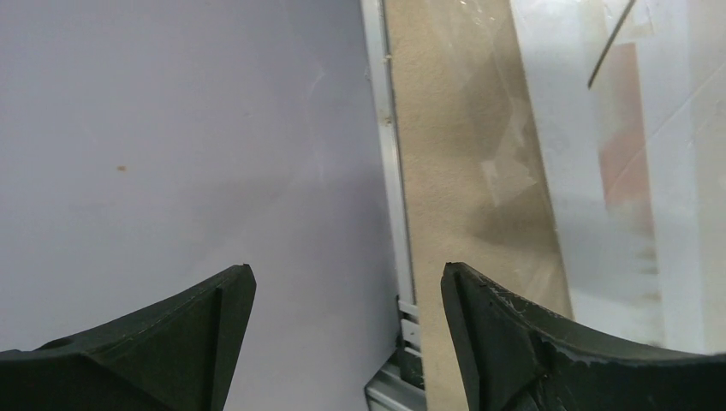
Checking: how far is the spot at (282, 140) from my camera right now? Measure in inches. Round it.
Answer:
7 in
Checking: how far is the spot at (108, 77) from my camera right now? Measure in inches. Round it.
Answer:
5 in
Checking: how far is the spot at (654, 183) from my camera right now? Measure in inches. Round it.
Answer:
4 in
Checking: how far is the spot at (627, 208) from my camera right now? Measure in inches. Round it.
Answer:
5 in
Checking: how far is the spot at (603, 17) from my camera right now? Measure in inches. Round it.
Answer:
4 in
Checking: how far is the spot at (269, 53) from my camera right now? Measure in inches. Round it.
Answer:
6 in
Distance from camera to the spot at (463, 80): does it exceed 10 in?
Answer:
no
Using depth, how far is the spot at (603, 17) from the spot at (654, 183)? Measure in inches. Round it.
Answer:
2 in
